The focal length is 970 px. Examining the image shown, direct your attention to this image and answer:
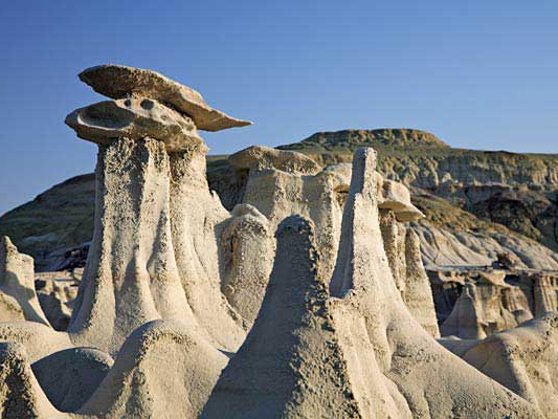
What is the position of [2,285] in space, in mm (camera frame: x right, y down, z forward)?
(-3699, 1016, 12939)

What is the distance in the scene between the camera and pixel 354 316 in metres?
9.91

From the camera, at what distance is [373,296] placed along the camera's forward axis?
11650mm

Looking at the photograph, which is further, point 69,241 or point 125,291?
point 69,241

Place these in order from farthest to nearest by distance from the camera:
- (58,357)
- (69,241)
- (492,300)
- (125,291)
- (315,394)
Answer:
1. (69,241)
2. (492,300)
3. (125,291)
4. (58,357)
5. (315,394)

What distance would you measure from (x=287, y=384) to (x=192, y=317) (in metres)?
6.17

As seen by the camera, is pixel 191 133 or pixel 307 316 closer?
pixel 307 316

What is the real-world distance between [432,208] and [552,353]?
53.5 m

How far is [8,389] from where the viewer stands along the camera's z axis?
647cm

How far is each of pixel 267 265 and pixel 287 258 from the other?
25.5ft

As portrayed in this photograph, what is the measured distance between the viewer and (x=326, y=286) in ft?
20.6

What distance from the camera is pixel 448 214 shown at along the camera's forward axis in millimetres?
64969

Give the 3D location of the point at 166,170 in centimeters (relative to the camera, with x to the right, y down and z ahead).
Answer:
(-146, -51, 1266)

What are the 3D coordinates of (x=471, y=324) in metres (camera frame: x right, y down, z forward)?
(4.31, 2.56, 21.71)

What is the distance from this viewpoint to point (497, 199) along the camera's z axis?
78458 mm

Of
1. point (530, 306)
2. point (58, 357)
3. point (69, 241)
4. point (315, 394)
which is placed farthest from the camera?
point (69, 241)

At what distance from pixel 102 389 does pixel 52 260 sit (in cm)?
3068

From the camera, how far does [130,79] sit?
1271 centimetres

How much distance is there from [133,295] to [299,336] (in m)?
5.79

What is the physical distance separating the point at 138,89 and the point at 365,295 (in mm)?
4142

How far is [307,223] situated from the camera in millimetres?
6240

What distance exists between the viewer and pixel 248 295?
13.7 m

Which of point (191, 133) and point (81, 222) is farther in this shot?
point (81, 222)
